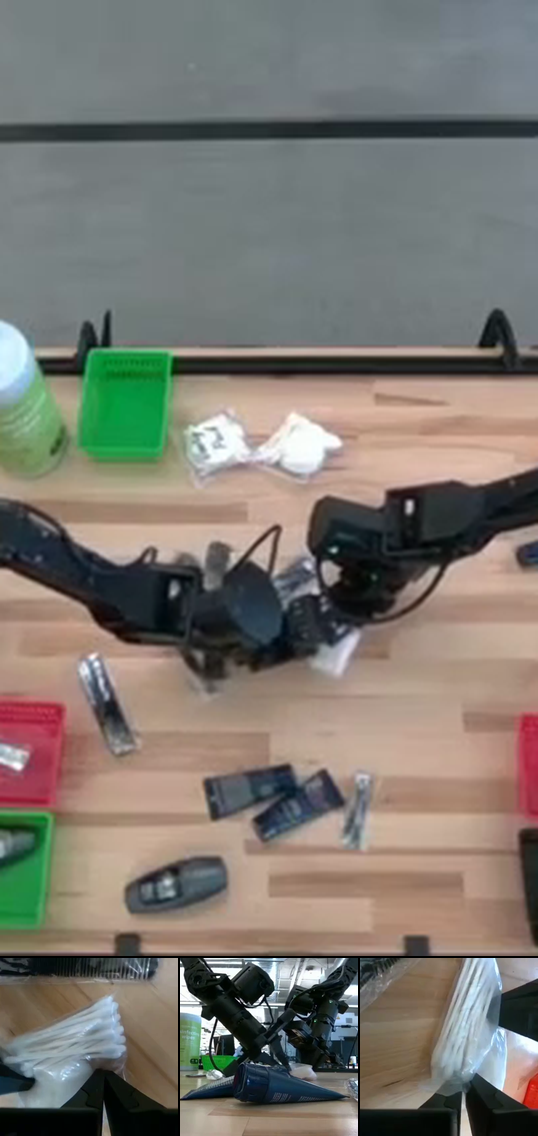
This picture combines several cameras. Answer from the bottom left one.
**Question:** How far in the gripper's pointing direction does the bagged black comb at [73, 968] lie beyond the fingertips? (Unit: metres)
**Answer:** 0.015 metres

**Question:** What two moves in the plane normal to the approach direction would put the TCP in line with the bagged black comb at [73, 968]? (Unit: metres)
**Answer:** 0.019 metres left and 0.067 metres up

